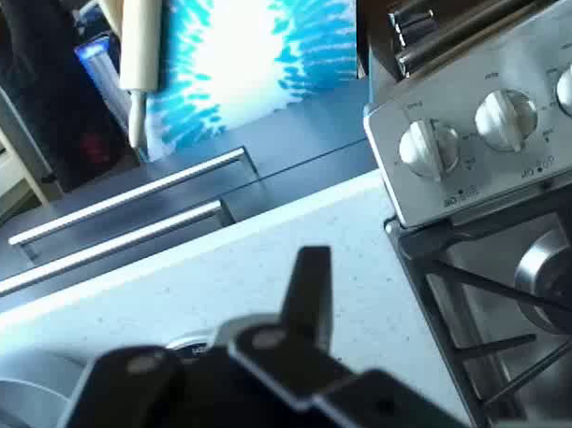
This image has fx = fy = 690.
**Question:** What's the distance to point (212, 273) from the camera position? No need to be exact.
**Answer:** 26 inches

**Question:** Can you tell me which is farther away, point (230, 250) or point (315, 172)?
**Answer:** point (315, 172)

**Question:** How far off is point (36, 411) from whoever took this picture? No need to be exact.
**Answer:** 29 inches

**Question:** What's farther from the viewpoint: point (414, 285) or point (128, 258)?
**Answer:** point (128, 258)

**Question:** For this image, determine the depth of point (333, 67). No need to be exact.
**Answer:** 44 inches

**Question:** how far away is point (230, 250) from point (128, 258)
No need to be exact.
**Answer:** 6 inches

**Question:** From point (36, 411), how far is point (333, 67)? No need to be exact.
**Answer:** 26 inches

